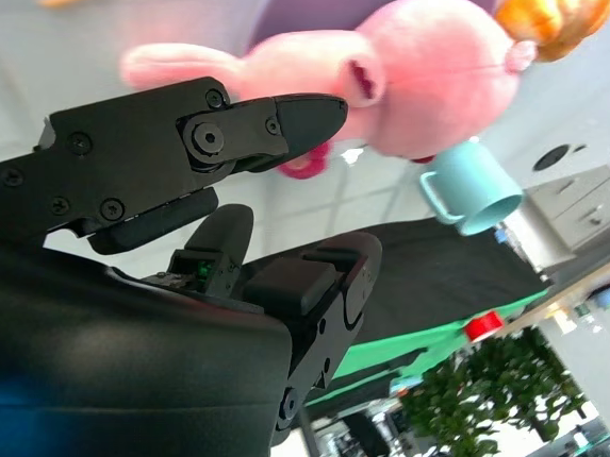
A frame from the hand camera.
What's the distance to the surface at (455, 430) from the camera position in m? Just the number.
4.842
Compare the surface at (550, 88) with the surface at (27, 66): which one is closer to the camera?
surface at (27, 66)
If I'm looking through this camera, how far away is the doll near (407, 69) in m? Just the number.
0.238
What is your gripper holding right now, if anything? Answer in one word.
Nothing
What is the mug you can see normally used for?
Holding drinks
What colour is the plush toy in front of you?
Pink
